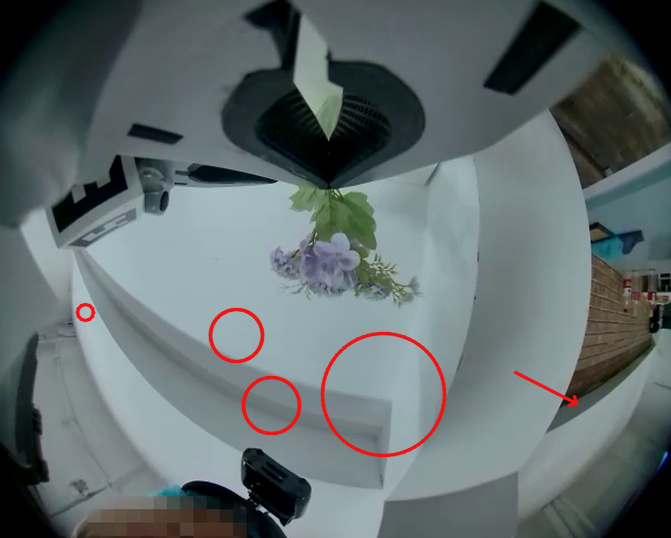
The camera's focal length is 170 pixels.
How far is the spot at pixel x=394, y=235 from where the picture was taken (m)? 0.401 metres
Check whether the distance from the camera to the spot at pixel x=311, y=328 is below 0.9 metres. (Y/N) Y
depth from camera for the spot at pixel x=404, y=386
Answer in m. 0.342 metres
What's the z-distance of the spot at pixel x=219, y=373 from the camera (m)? 0.436 metres
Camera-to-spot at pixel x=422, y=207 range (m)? 0.399 metres
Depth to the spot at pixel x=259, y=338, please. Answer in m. 0.424 metres
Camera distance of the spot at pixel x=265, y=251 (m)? 0.436 metres
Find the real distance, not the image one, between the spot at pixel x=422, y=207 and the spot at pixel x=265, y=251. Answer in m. 0.441 metres
